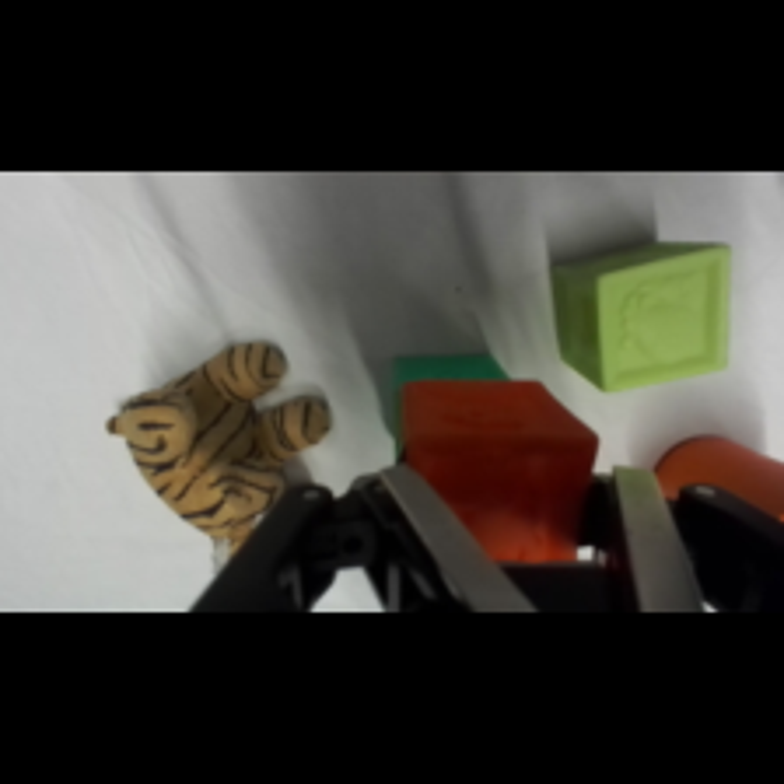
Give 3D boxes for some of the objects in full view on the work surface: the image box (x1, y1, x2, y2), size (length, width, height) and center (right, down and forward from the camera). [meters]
- teal green block: [553, 245, 732, 392]; [0.059, 0.058, 0.050]; [0.114, -0.038, 0.204] m

